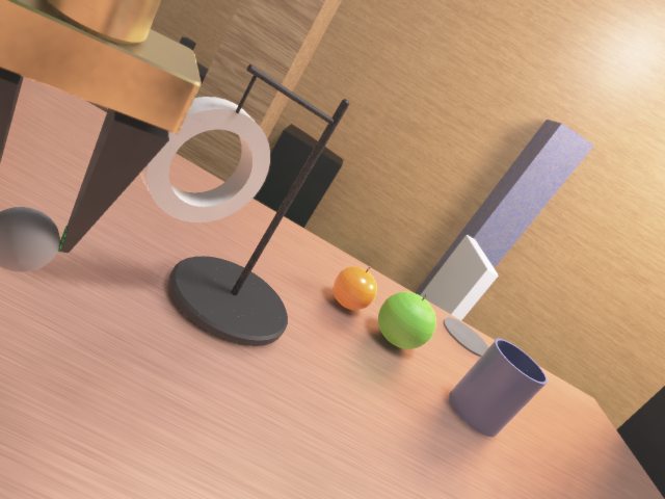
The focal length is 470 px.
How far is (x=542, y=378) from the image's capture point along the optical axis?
23.18 inches

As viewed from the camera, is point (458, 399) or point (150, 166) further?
point (458, 399)

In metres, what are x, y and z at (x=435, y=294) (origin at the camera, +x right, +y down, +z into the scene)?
(0.589, 0.257, 2.671)

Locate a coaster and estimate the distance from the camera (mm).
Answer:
(466, 336), 832 mm

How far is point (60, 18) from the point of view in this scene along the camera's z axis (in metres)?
0.214

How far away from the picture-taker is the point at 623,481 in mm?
696

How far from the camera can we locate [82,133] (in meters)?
0.682

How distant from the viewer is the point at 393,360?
2.041 feet

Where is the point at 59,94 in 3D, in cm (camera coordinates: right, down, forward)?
(-44.0, -25.1, 75.7)

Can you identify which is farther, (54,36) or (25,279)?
(25,279)

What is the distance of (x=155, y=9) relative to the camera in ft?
0.761

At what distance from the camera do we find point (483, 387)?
579 millimetres

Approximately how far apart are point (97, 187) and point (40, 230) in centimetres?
5.3

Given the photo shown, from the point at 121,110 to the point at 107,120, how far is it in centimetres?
3.7

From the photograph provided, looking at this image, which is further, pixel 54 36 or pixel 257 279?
pixel 257 279

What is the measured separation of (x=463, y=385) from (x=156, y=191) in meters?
0.442

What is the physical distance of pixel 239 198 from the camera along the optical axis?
44.4 cm

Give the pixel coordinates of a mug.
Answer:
(497, 388)

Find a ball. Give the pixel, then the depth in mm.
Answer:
(27, 239), 292 mm

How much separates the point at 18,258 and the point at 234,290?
242 millimetres
